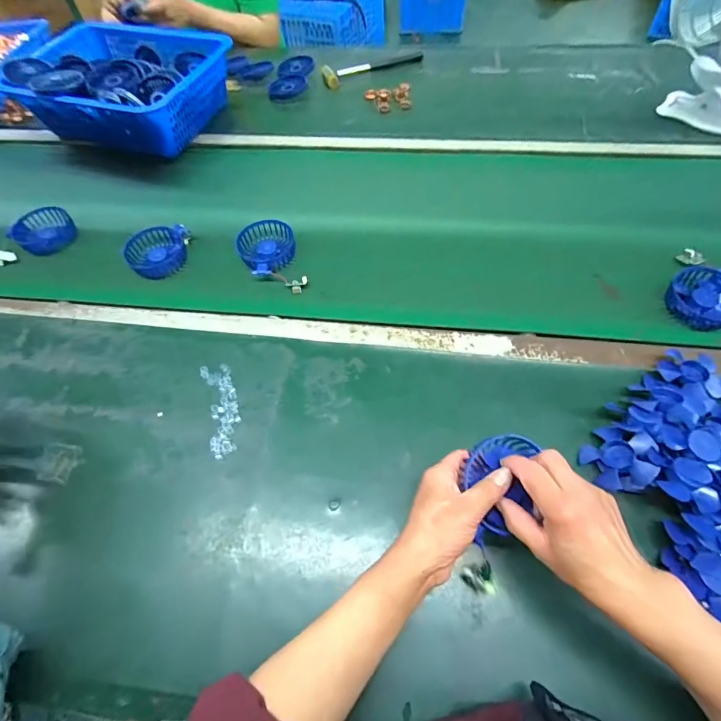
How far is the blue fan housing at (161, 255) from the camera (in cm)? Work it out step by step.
Edges: (123, 252), (187, 252)
Physical size across the view ≈ 10.1 cm
Size in the image = 187 − 123 = 64 px
Focal length ≈ 410 px
Depth = focal length × physical size ÷ size in the image = 410 × 10.1 ÷ 64 = 64.7 cm
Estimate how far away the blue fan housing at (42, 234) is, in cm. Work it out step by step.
Edges: (8, 232), (77, 232)
Physical size across the view ≈ 11.5 cm
Size in the image = 77 − 8 = 69 px
Depth = focal length × physical size ÷ size in the image = 410 × 11.5 ÷ 69 = 68.3 cm
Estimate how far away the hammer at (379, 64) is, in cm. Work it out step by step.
Edges: (321, 74), (423, 57)
Physical size across the view ≈ 23.4 cm
Size in the image = √((423 − 321)² + (74 − 57)²) = 103 px
Depth = focal length × physical size ÷ size in the image = 410 × 23.4 ÷ 103 = 93.1 cm
